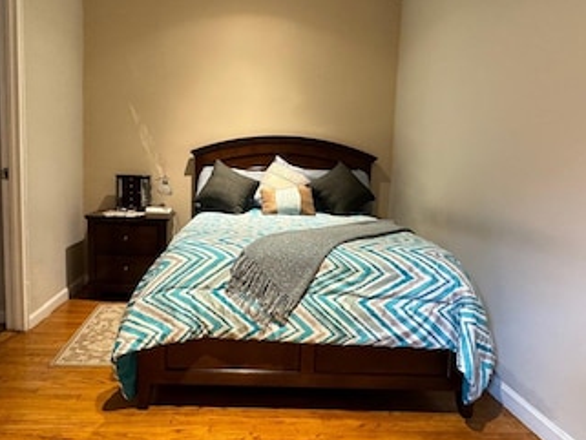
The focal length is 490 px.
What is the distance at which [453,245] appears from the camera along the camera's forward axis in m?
3.05

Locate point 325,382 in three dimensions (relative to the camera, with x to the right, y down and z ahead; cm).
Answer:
(13, 71, 216)

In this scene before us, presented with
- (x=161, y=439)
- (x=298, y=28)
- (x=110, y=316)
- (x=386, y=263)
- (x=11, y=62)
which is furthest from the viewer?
(x=298, y=28)

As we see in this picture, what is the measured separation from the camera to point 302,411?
7.13 feet

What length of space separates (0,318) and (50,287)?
1.32 ft

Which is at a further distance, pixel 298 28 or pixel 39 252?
pixel 298 28

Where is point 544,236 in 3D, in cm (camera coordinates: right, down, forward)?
(101, 7, 211)

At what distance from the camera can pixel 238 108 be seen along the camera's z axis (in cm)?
411

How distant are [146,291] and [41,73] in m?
1.89

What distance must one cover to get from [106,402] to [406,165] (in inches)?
111

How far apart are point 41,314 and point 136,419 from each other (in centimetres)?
153

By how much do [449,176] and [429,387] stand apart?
4.54 ft

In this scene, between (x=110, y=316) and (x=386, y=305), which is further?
(x=110, y=316)

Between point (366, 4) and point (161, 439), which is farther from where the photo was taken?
point (366, 4)

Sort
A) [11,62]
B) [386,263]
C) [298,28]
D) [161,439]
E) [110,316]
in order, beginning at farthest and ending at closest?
[298,28] > [110,316] > [11,62] > [386,263] > [161,439]

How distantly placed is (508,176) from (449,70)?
3.43 ft

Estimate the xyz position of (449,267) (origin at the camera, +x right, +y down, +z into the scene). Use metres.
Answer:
(0.68, 0.21, 2.25)

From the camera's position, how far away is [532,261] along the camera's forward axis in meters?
2.20

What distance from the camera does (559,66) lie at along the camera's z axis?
2042 millimetres

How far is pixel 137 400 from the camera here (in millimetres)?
2071

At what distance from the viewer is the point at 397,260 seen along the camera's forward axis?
7.30ft

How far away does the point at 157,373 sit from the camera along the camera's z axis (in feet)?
6.78

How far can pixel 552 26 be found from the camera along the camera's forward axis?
2102mm
